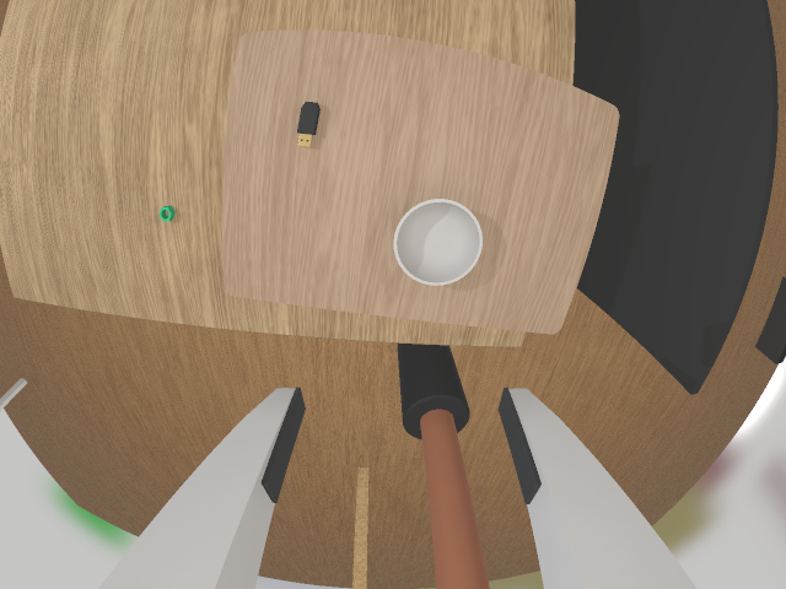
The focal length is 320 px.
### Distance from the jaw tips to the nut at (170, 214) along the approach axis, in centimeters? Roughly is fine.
21 centimeters

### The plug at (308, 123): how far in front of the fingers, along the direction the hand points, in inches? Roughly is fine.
9 inches

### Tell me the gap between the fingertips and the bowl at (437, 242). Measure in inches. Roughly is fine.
9 inches

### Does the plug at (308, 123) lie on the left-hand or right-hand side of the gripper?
left

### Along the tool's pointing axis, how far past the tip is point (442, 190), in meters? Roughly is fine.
0.24 meters

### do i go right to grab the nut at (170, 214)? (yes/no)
no

